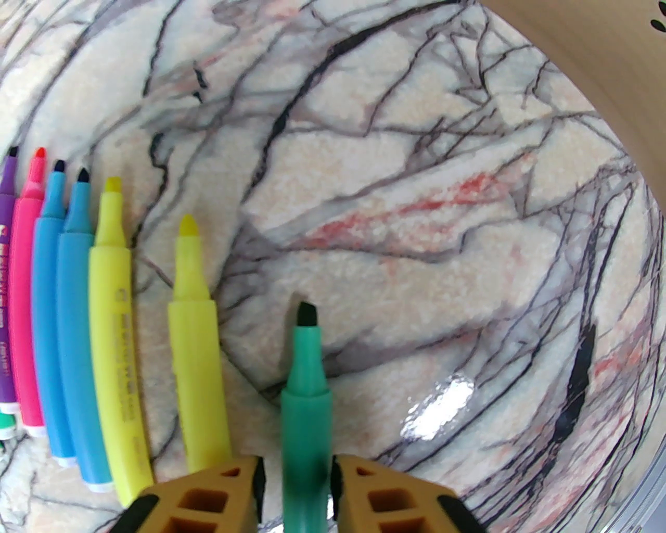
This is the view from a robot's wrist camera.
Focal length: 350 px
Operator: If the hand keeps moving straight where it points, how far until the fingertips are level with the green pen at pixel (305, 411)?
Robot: 0.6 cm
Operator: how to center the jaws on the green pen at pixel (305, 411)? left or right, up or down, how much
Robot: 0.1 cm to the left, then 0.7 cm up
